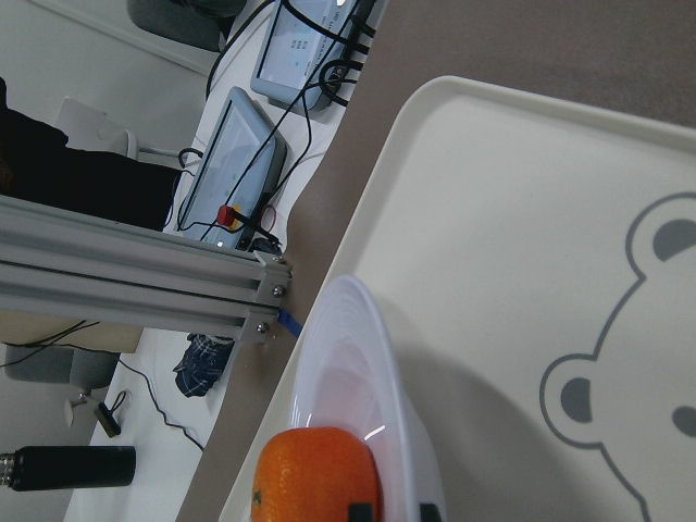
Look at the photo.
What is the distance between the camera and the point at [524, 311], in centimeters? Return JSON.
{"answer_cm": 22.1}
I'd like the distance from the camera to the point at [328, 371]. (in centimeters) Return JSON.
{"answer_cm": 25.0}
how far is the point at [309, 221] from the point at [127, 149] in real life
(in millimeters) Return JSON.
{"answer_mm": 1663}
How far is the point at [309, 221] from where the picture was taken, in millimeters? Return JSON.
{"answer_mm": 377}
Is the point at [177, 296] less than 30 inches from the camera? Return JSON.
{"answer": true}
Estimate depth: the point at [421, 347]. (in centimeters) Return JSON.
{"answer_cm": 26.4}
